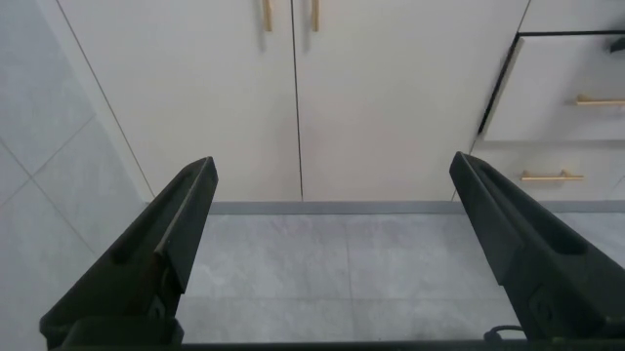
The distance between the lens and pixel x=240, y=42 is 57 cm.
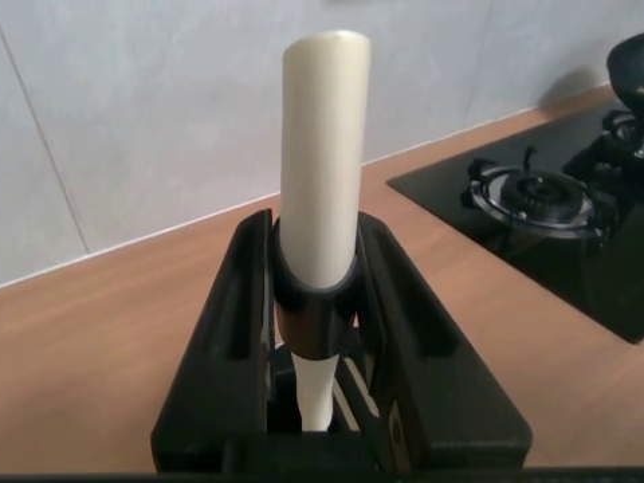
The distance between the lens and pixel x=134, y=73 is 50 cm.
